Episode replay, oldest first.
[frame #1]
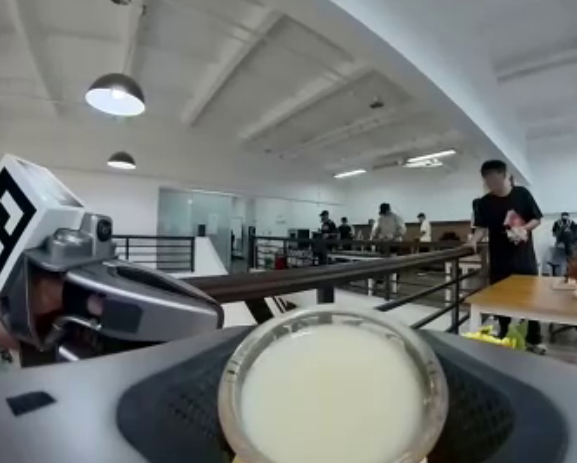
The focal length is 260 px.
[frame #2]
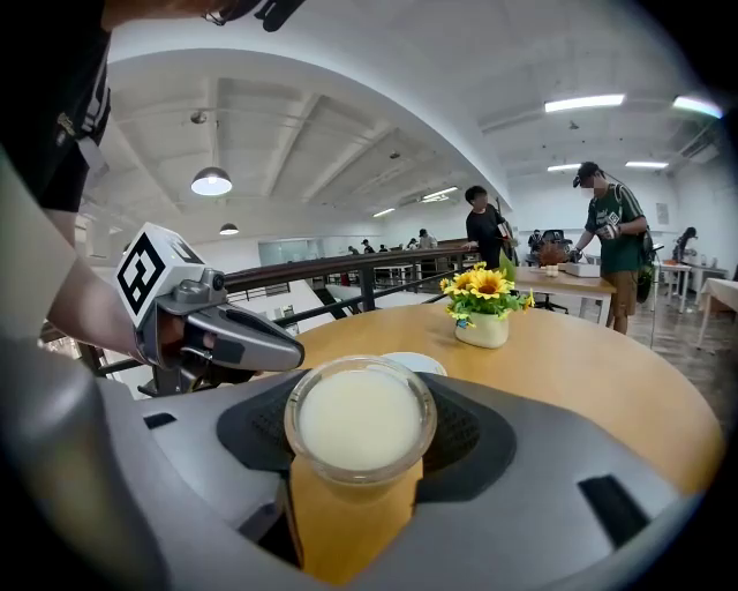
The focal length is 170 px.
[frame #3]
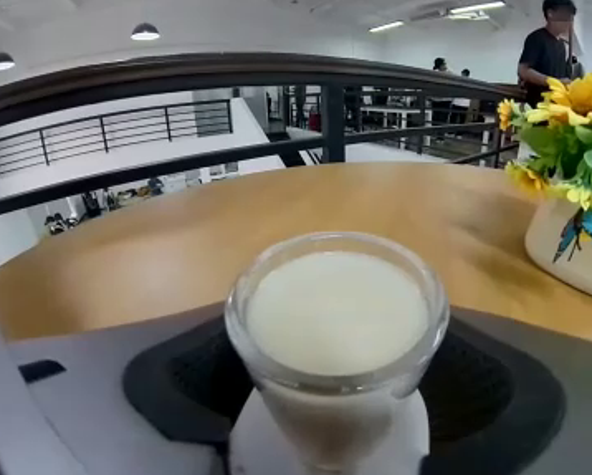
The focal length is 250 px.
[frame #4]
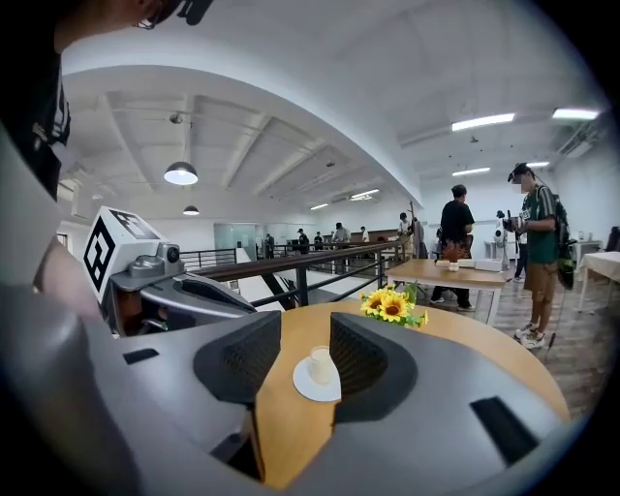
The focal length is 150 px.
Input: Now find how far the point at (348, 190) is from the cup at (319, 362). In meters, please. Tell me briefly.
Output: ~6.22 m
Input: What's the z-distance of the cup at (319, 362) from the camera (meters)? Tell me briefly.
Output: 0.30 m or so.
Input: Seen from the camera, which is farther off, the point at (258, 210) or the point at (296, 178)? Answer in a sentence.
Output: The farther one is the point at (258, 210).
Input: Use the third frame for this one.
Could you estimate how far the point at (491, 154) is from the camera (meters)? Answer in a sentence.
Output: It's about 1.17 m away.
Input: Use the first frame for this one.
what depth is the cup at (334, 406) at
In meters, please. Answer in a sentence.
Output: The camera is 0.07 m from the cup at (334, 406).
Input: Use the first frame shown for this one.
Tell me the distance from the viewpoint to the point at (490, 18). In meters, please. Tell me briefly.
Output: About 1.84 m.
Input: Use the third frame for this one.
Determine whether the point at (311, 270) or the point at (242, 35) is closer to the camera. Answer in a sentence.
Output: The point at (311, 270) sits closer.
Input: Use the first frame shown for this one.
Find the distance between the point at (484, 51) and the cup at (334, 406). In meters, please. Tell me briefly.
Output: Around 4.14 m.
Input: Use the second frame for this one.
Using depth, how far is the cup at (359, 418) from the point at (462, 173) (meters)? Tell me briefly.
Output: Close to 5.83 m.
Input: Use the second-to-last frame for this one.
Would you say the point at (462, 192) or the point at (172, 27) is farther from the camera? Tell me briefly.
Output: Probably the point at (172, 27).
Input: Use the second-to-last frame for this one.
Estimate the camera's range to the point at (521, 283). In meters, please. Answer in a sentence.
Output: It's 0.15 m away.
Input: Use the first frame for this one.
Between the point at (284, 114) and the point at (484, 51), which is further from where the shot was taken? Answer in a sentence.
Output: It's the point at (284, 114).
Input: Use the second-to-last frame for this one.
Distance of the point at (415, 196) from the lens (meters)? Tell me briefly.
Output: 0.31 m.
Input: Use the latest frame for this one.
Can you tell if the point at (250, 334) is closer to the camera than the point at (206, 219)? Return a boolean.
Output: True
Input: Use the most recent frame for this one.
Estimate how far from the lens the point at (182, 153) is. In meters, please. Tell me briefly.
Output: Estimated at 2.69 m.
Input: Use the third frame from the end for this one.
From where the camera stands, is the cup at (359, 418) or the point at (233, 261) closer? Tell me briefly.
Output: Looks like the cup at (359, 418).
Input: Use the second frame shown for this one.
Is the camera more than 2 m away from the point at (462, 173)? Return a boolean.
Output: True
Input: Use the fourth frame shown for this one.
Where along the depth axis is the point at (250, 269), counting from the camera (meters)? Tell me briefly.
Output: About 0.74 m from the camera.
